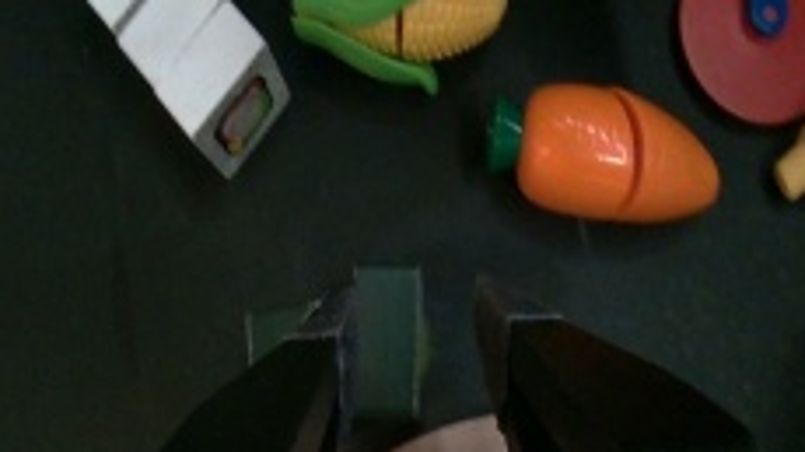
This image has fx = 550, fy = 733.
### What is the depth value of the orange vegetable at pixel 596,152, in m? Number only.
0.184

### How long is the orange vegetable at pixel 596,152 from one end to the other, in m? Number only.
0.078

